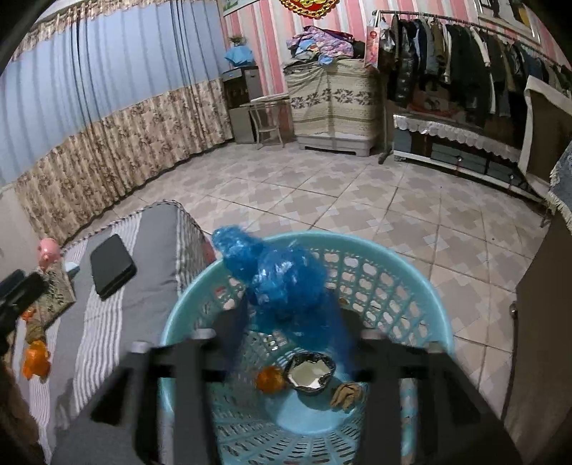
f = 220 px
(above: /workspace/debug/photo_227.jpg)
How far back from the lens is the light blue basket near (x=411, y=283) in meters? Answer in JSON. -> {"result_m": 0.185}
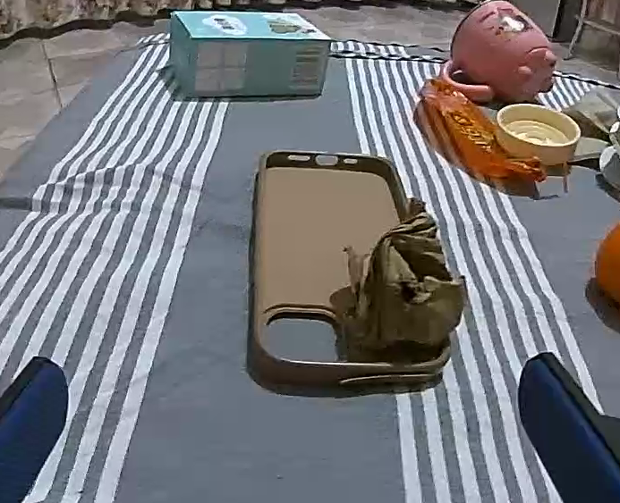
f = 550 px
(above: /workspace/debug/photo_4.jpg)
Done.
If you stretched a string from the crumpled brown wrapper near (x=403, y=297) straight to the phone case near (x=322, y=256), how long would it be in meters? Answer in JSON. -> {"result_m": 0.063}
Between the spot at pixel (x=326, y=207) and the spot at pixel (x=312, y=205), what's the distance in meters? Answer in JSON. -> {"result_m": 0.008}
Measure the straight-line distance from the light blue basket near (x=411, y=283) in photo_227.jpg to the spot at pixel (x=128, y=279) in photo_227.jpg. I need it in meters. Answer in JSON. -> {"result_m": 0.354}
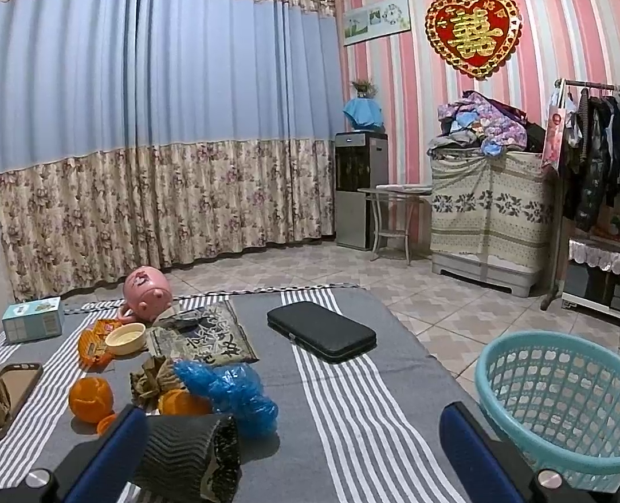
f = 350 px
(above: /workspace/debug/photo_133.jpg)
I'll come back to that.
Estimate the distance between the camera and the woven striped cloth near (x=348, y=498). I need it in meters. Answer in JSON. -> {"result_m": 0.204}
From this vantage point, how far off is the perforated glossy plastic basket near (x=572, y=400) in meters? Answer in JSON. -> {"result_m": 0.359}
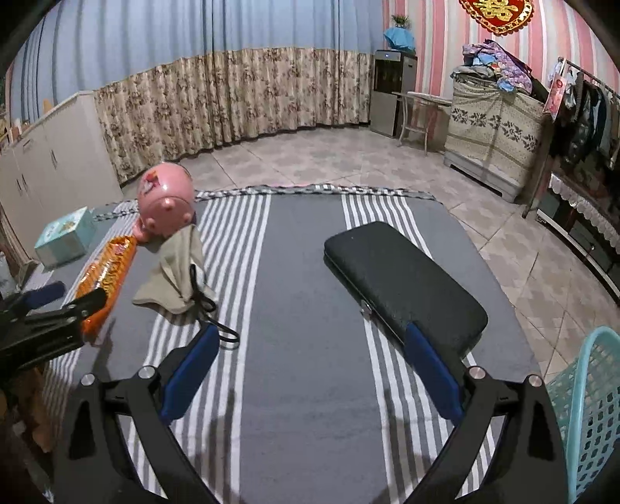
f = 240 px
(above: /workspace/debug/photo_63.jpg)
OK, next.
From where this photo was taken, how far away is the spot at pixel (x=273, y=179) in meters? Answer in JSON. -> {"result_m": 1.444}
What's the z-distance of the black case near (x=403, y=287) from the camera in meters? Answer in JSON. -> {"result_m": 0.180}
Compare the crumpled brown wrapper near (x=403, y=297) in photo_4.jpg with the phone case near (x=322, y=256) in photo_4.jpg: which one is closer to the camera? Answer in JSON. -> {"result": "crumpled brown wrapper"}
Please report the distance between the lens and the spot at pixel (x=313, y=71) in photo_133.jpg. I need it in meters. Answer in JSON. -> {"result_m": 3.020}
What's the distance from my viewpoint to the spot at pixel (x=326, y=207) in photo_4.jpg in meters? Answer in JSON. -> {"result_m": 0.278}
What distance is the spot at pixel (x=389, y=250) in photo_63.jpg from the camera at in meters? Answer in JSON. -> {"result_m": 0.210}
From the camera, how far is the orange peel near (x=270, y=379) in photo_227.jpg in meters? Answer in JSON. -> {"result_m": 0.291}
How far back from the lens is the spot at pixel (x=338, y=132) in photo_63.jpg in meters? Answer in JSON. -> {"result_m": 2.340}
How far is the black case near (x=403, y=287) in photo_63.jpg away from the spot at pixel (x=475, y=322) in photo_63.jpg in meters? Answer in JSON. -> {"result_m": 0.069}
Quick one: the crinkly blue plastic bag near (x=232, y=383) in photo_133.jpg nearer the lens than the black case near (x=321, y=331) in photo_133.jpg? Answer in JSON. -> {"result": true}
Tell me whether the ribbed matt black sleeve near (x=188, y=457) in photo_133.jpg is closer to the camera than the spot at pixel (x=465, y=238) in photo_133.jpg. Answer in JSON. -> {"result": true}
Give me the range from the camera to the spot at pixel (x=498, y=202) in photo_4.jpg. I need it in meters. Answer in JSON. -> {"result_m": 0.307}
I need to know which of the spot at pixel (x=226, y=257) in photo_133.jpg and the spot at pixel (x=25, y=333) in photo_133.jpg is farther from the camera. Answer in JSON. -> {"result": "spot at pixel (x=226, y=257) in photo_133.jpg"}
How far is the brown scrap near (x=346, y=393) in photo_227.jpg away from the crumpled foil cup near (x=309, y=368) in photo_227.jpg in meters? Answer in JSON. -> {"result_m": 0.071}
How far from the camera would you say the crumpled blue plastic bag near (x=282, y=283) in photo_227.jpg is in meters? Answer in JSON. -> {"result_m": 0.106}
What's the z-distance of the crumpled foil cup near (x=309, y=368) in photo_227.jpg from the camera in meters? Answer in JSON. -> {"result_m": 0.281}
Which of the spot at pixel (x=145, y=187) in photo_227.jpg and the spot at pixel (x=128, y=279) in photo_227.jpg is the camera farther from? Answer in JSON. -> {"result": "spot at pixel (x=145, y=187) in photo_227.jpg"}
